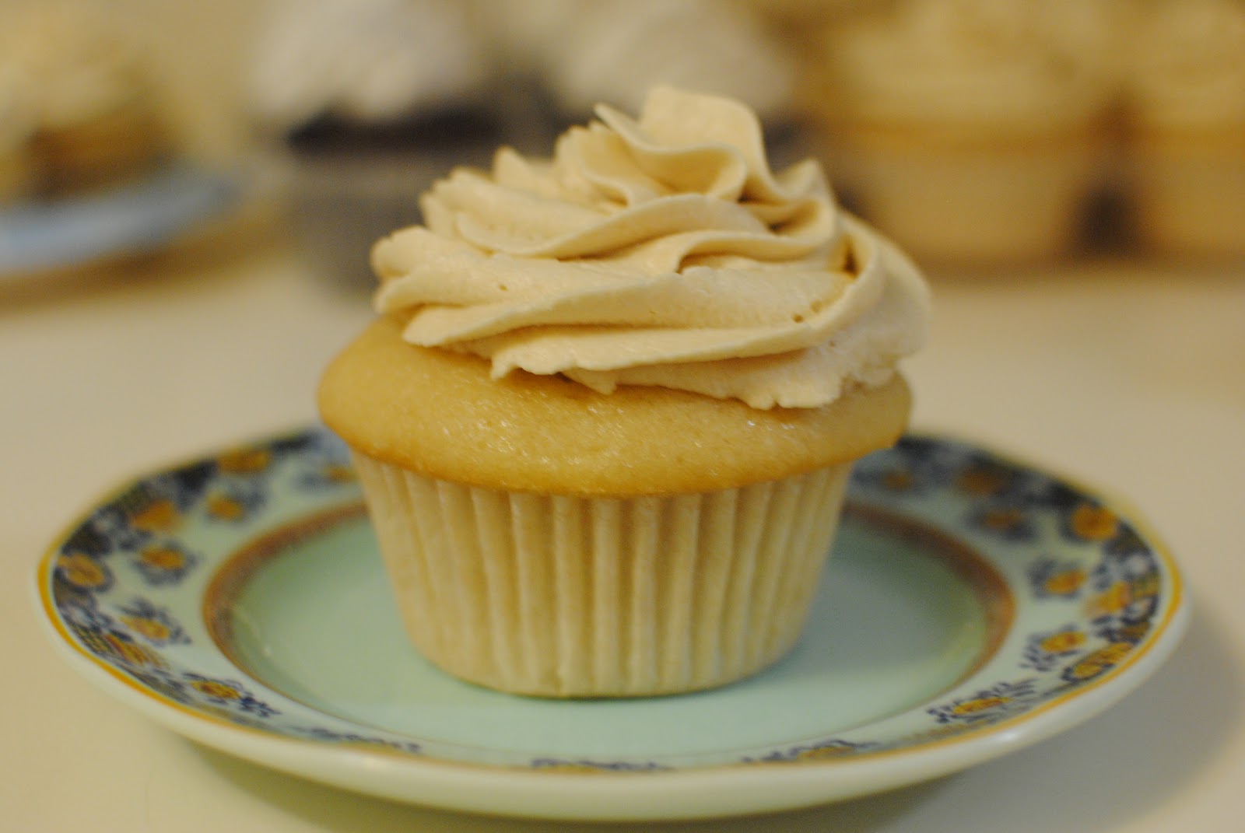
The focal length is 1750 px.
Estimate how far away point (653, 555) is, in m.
0.237
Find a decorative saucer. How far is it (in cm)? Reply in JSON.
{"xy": [821, 725], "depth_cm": 23.3}
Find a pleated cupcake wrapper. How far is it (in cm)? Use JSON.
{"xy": [601, 578], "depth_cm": 23.8}
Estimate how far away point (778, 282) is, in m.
0.232
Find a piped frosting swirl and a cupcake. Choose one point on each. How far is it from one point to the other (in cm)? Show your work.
Piped frosting swirl: pixel (657, 263), depth ≈ 23.2 cm
Cupcake: pixel (622, 401), depth ≈ 22.6 cm
Offset across the image ≈ 1.9 cm
Depth offset = 23.2 − 22.6 = 0.6 cm
Straight-line distance = √(offset across the image² + depth offset²) = √(1.9² + 0.6²) = 2.0 cm
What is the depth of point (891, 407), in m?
0.242
